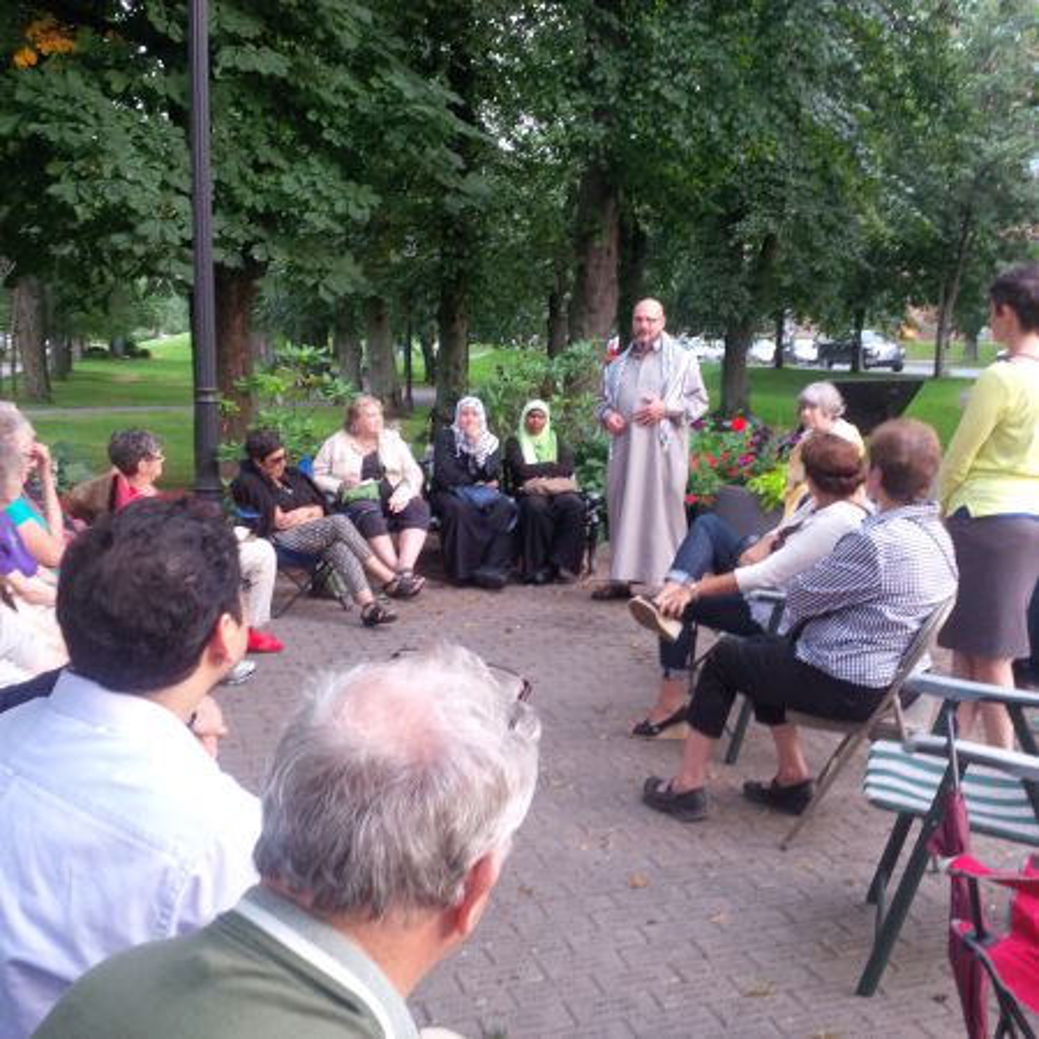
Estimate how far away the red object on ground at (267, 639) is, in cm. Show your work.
Edge pixels: (246, 644), (283, 644)
Real span ≈ 20.4 cm
Span in pixels = 283 - 246 = 37 px
Focal length ≈ 1230 px
Distance from the camera = focal length × real span / span in pixels = 1230 × 20.4 / 37 = 678.2 cm
